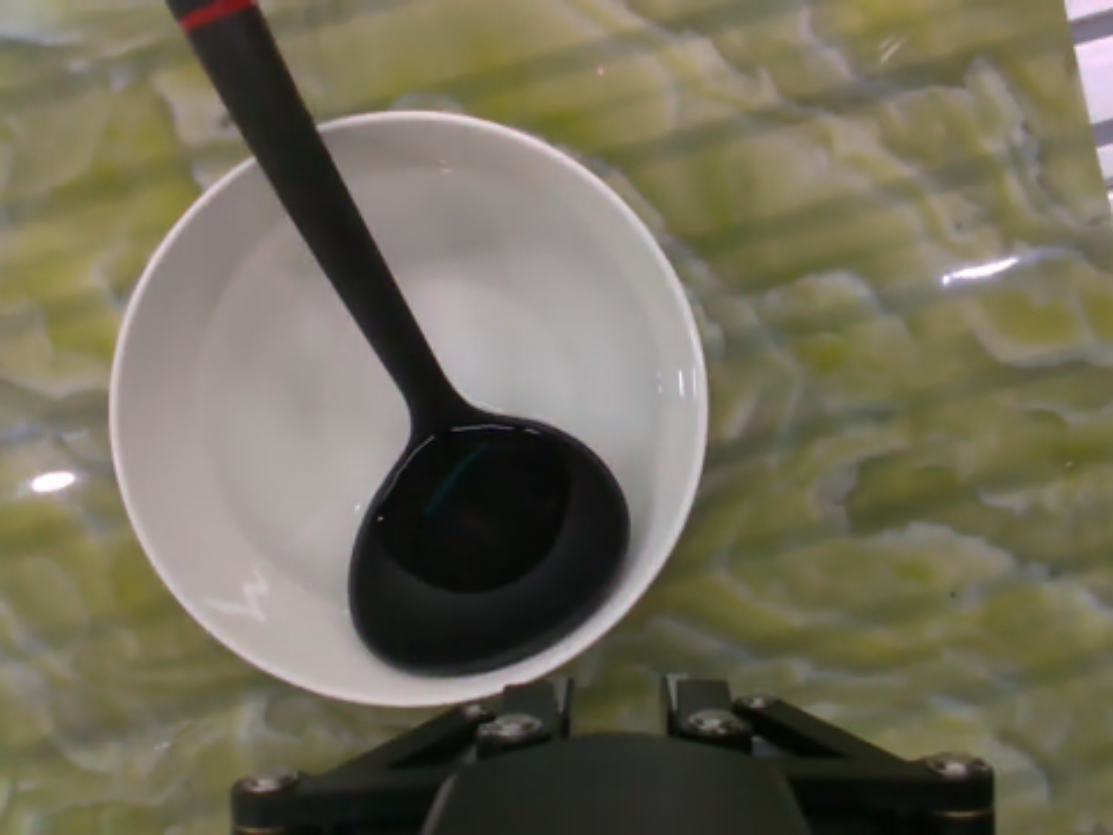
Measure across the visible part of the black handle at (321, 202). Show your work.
True size: about 1.8 cm
Edges: (293, 219), (346, 189)
Apparent size = sqrt((346 - 293)^2 + (219 - 189)^2) = 61 px
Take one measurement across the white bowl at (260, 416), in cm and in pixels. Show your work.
True size: about 18.1 cm
Edges: (112, 408), (706, 408)
Apparent size = 706 - 112 = 594 px
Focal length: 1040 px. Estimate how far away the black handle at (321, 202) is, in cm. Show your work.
Distance from the camera = focal length * true size / apparent size = 1040 * 1.8 / 61 = 30.7 cm
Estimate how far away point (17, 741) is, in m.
0.412
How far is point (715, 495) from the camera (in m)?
0.411
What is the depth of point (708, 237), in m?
0.403
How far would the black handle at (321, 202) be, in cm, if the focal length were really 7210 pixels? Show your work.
Distance from the camera = focal length * true size / apparent size = 7210 * 1.8 / 61 = 212.8 cm
